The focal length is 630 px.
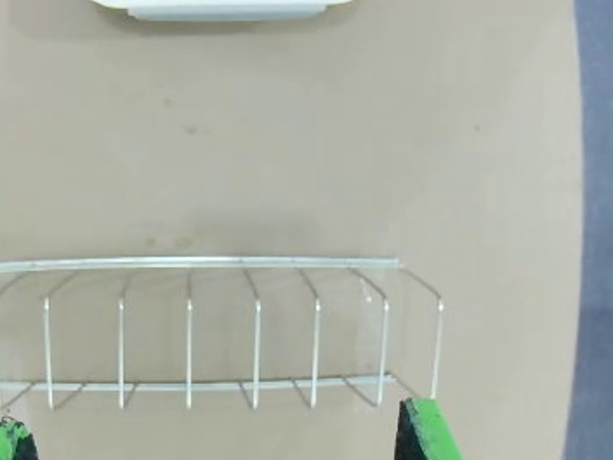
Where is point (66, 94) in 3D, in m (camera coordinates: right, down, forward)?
(-0.169, -0.100, 0.424)

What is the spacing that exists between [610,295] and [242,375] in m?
1.272

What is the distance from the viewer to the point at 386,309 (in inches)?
17.47

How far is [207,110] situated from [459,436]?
1.001 ft

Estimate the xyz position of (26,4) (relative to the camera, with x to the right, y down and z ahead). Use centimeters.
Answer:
(-20.5, -17.5, 42.2)

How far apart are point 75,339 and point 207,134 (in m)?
0.173

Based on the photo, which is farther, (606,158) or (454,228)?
(606,158)

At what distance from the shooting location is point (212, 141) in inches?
17.15

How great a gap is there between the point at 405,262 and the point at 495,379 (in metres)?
0.116

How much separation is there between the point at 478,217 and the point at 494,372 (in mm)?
117

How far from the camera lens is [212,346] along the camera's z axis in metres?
0.434

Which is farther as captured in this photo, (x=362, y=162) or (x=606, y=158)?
(x=606, y=158)

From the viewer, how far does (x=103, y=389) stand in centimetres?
42.4

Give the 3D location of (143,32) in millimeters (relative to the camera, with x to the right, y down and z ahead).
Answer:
(-115, -145, 431)

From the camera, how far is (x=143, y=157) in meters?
0.430

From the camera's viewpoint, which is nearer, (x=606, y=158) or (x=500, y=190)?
(x=500, y=190)

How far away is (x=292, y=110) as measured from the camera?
0.442 meters

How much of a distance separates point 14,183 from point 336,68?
245 mm

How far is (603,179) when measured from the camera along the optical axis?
1.416 meters

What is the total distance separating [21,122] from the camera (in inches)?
16.49

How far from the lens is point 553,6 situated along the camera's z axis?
1.542 feet
